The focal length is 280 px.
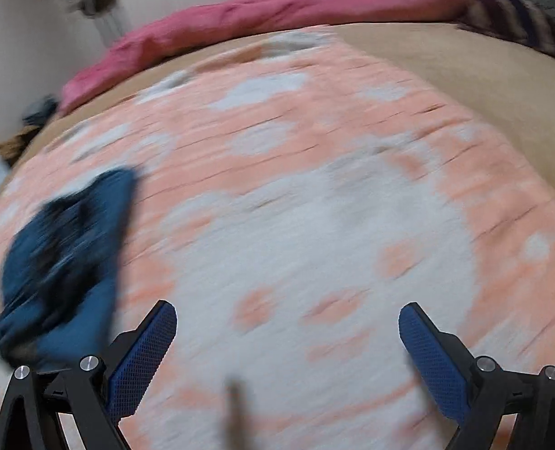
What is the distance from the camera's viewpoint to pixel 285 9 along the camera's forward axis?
2.133ft

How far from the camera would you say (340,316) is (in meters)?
0.141

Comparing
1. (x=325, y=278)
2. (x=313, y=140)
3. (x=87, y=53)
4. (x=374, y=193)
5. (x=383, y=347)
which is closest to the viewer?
(x=383, y=347)

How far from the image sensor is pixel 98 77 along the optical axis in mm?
800

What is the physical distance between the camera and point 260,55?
1.535 feet

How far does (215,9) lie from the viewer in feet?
2.373

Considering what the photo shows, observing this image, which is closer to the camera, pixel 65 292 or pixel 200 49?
pixel 65 292

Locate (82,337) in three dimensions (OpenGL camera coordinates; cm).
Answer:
(-14.6, -8.2, -15.7)

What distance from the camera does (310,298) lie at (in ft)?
0.504

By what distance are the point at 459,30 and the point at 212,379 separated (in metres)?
0.868

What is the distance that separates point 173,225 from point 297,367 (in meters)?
0.159

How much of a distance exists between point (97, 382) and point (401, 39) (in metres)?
0.660

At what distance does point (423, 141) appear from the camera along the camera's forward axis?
21.6cm

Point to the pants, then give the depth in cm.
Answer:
(64, 265), 17.8 cm

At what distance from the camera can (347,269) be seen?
16.0cm

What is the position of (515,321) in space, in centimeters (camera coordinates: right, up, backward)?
(13.2, -5.3, -10.5)

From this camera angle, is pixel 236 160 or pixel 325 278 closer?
pixel 325 278

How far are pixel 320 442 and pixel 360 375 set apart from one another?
4.0 centimetres
